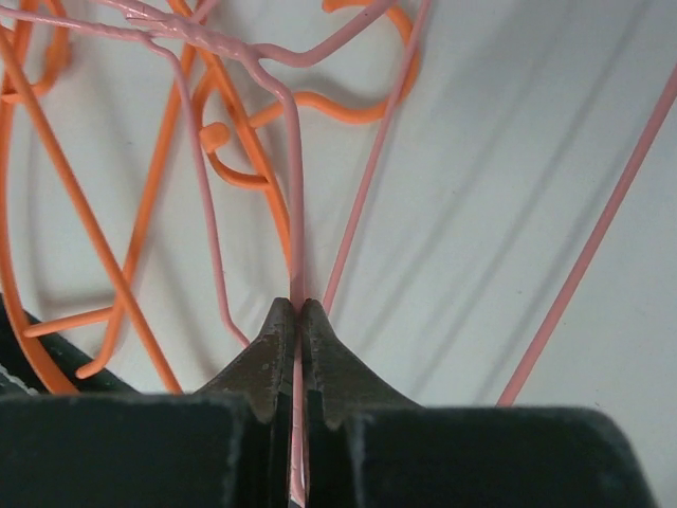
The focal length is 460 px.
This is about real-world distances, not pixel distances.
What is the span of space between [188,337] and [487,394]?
0.525ft

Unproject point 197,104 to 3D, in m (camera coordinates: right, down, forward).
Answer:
(-0.072, -0.076, 0.225)

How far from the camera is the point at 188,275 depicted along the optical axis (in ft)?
0.801

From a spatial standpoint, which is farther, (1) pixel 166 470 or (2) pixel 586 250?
(2) pixel 586 250

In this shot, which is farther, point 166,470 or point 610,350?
point 610,350

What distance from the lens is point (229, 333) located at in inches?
9.67

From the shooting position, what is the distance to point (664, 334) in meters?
0.220

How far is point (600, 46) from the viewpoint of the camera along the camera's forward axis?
8.15 inches

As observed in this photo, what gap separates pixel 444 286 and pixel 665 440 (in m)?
0.125

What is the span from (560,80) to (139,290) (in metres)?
0.236

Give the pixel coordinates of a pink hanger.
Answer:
(296, 212)

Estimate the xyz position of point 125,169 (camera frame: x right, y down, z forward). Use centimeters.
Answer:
(-11.7, -4.6, 24.1)

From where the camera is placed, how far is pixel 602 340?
0.732ft

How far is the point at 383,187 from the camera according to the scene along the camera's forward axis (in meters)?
0.226

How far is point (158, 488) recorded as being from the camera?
2.9cm

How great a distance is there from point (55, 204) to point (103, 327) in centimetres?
7.6

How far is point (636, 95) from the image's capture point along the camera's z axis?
8.19 inches
